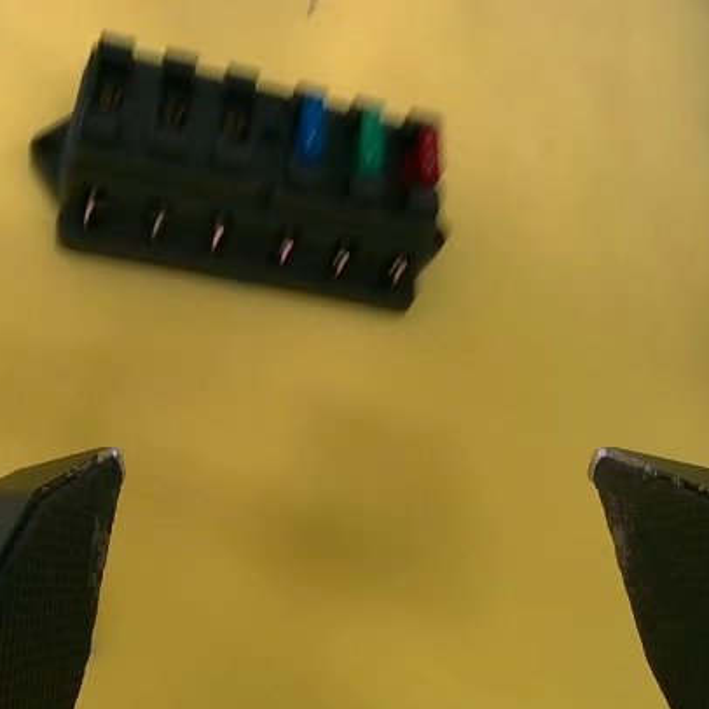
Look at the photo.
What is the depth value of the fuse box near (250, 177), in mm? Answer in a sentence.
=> The fuse box near (250, 177) has a depth from the camera of 156 millimeters.
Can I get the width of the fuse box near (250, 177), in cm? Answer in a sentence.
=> The true width of the fuse box near (250, 177) is 4.7 centimeters.
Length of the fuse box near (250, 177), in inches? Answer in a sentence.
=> The physical length of the fuse box near (250, 177) comes to roughly 3.8 inches.
